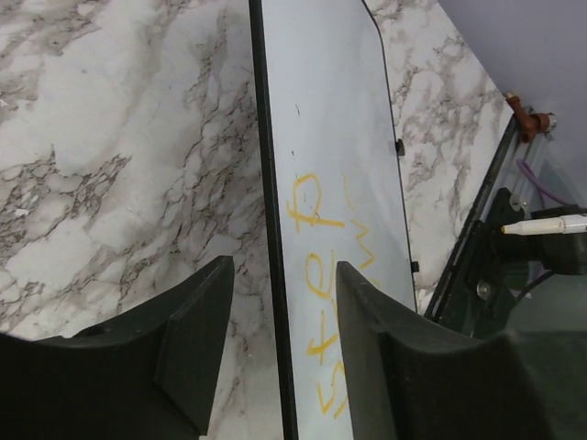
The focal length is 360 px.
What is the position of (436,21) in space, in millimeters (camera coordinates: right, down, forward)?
(230, -333, 584)

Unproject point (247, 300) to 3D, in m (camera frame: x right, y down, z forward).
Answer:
(-0.047, 0.074, 0.349)

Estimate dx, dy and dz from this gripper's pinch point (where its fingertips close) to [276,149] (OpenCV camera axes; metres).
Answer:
(-0.004, -0.057, 0.036)

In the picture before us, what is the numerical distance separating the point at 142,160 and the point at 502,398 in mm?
333

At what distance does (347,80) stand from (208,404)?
0.272 m

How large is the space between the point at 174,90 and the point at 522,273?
577 millimetres

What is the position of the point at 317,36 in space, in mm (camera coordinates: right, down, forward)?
(16, -135, 256)

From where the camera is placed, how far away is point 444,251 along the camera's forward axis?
507 millimetres

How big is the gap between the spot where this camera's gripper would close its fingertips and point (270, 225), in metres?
0.032

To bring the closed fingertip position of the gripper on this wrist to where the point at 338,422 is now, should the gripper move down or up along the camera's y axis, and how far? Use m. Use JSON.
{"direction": "down", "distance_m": 0.095}

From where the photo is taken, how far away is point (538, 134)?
2.265ft

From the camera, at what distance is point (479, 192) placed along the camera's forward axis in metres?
0.571

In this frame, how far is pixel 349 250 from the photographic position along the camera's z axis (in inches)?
10.14

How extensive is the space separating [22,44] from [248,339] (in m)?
0.315

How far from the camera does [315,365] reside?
0.625ft

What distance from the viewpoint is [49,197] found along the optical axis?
281 mm

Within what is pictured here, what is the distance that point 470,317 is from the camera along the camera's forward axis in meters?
0.512

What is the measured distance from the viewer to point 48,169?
0.927ft

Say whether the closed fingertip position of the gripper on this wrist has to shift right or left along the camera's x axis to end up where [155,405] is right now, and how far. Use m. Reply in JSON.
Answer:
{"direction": "left", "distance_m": 0.021}

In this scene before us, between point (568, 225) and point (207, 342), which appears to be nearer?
point (207, 342)

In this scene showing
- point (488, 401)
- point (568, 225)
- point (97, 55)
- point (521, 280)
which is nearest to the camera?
point (488, 401)

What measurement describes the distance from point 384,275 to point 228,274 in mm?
219

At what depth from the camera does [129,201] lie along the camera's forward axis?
309 mm

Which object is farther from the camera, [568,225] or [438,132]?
[438,132]

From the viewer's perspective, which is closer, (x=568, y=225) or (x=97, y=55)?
(x=568, y=225)

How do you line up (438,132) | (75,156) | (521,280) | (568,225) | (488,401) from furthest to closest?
1. (521,280)
2. (438,132)
3. (75,156)
4. (568,225)
5. (488,401)

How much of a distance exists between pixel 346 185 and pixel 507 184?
480 mm
